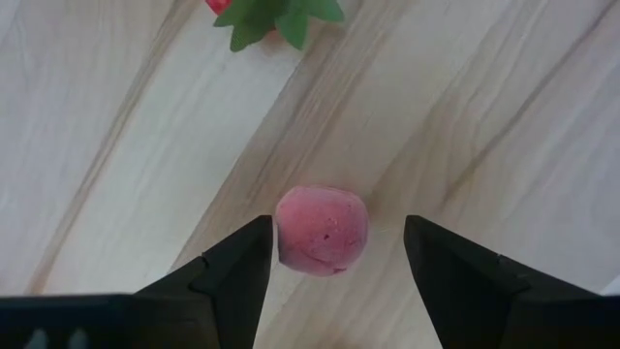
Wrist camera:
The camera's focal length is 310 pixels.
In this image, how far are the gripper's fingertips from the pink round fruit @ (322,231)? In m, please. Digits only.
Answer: 0.013
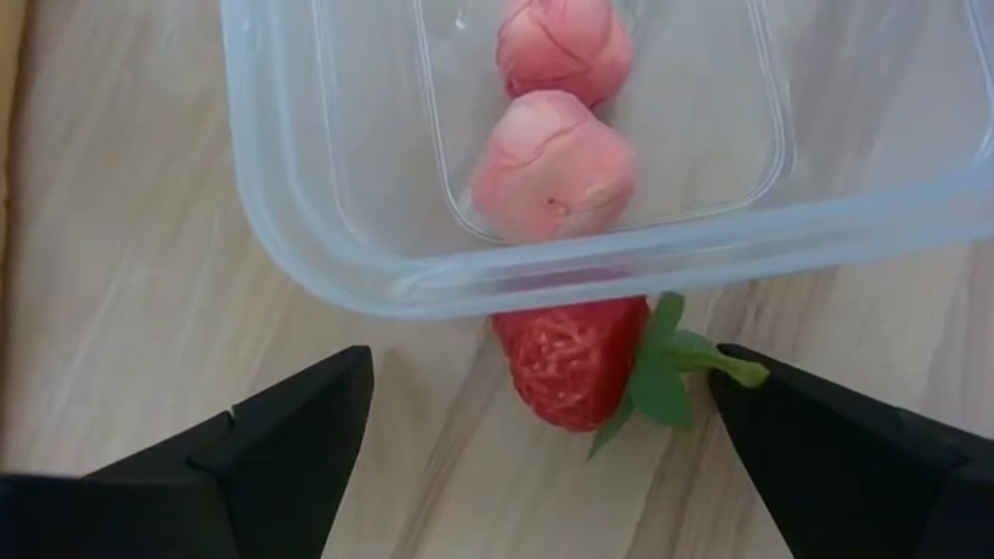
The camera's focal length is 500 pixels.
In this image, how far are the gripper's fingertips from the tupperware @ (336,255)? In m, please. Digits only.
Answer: 0.057
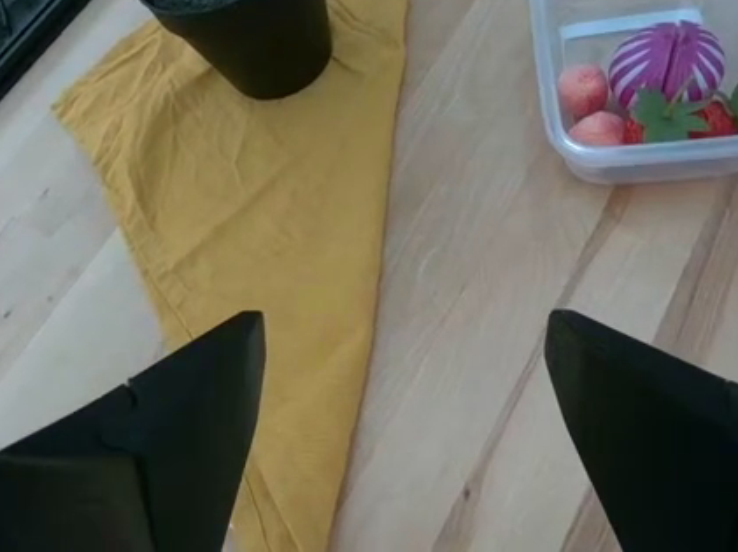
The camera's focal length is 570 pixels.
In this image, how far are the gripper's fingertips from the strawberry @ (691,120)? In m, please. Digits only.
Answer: 0.238
